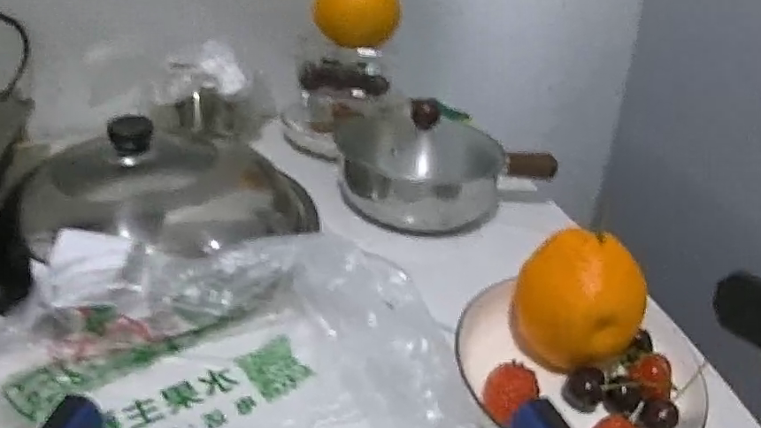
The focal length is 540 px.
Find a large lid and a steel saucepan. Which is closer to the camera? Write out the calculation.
Large lid: pixel (180, 194), depth ≈ 42.5 cm
Steel saucepan: pixel (416, 171), depth ≈ 49.9 cm
Compare the depths: 42.5 < 49.9
Closer: large lid
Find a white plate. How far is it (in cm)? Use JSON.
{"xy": [484, 342], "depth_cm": 35.6}
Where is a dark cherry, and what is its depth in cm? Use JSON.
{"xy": [582, 390], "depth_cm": 29.9}
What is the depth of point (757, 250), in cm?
45.7
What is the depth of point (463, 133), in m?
0.536
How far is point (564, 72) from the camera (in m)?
0.780
